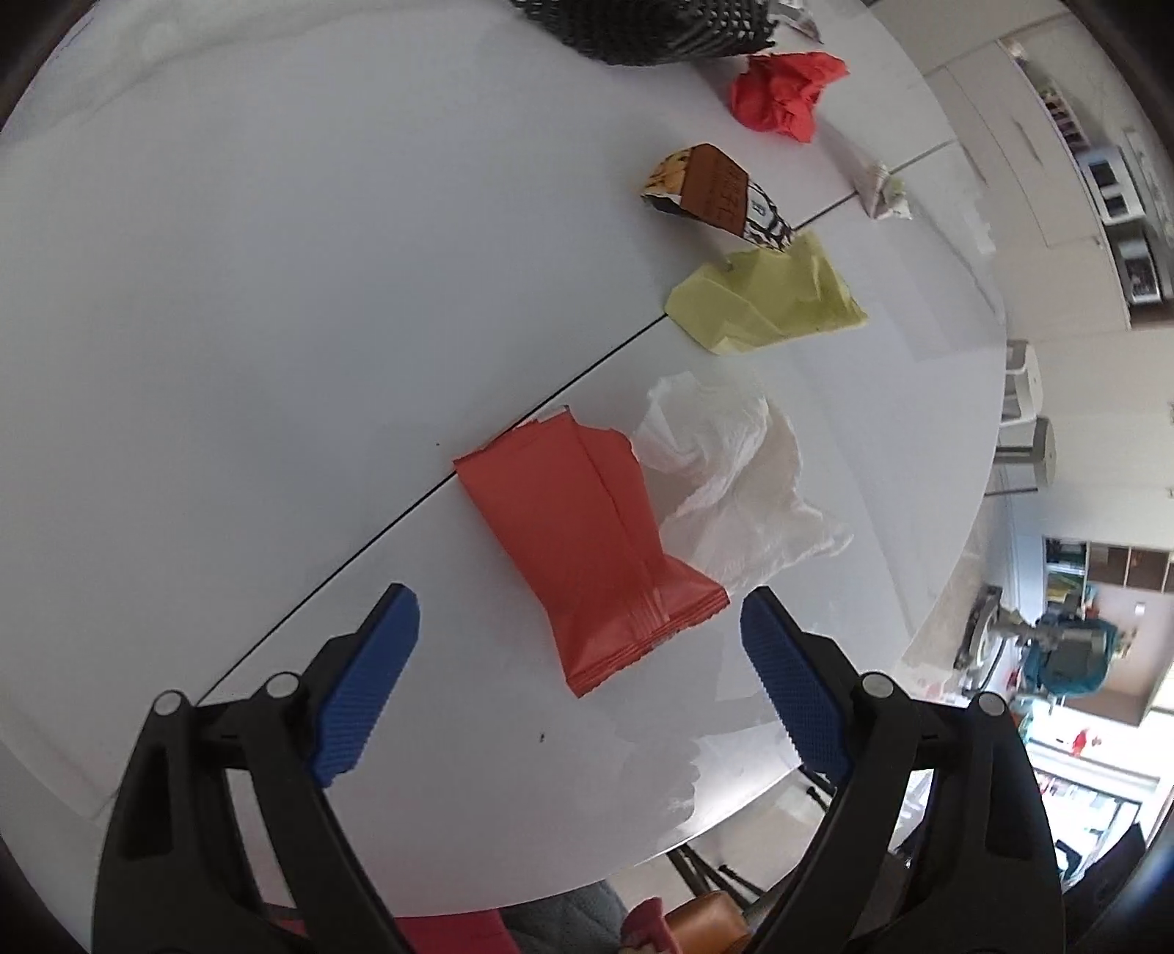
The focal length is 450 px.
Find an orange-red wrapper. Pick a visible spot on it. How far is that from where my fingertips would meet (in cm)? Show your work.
Where the fingertips would meet: at (578, 595), depth ≈ 13.1 cm
Orange-red wrapper: at (588, 544), depth ≈ 12.7 cm
Forward = object depth − fingertip depth = 12.7 − 13.1 = -0.4 cm
Right of the fingertips ≈ 0.3 cm
Down from the fingertips ≈ -1.6 cm
Straight-line distance = √(forward² + right² + down²) = √((-0.4)² + 0.3² + (-1.6)²) = 1.7 cm
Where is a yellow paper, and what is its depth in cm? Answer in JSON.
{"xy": [771, 301], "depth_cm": 13.0}
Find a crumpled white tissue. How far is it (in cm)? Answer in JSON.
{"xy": [727, 485], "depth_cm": 13.6}
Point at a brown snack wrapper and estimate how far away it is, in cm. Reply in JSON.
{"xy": [712, 191], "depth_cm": 13.7}
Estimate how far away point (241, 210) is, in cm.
10.7
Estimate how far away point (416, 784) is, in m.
0.131
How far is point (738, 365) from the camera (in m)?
0.165
